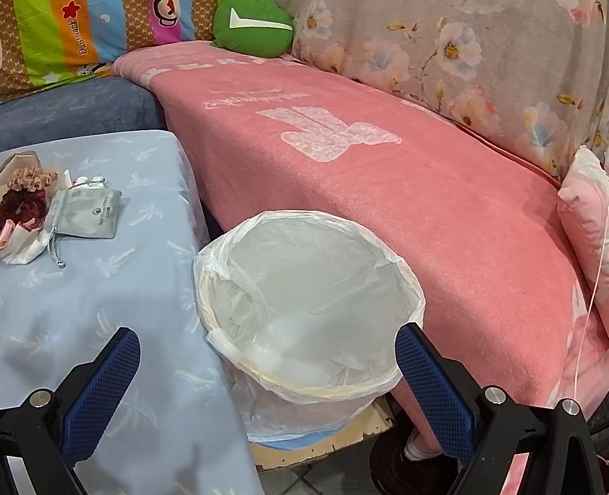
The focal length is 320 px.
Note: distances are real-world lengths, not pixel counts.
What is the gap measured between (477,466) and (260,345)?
0.448m

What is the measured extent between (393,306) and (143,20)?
122.8 centimetres

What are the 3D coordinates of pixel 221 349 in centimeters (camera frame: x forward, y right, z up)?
(24.7, -6.8, -8.5)

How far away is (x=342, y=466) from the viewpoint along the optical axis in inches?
31.38

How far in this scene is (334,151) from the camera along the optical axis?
51.3 cm

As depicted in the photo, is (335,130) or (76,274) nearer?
(76,274)

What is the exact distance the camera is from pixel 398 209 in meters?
0.425

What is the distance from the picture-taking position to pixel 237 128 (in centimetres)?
52.9

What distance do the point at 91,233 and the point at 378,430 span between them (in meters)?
0.519

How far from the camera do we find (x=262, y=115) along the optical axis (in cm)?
56.4

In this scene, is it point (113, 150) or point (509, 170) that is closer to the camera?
point (113, 150)

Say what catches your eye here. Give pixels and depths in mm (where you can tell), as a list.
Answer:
- pink pillow (605, 253)
- pink blanket (395, 187): 469 mm
- white bag (303, 304): 499 mm
- green cushion (255, 23): 1049 mm

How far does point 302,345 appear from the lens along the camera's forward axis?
0.494m

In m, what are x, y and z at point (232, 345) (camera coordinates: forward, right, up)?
(0.251, -0.059, -0.082)

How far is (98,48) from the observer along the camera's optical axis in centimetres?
77.9

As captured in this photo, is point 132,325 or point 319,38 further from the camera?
point 319,38

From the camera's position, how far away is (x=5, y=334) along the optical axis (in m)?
0.196

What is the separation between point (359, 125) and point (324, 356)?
46.8 centimetres
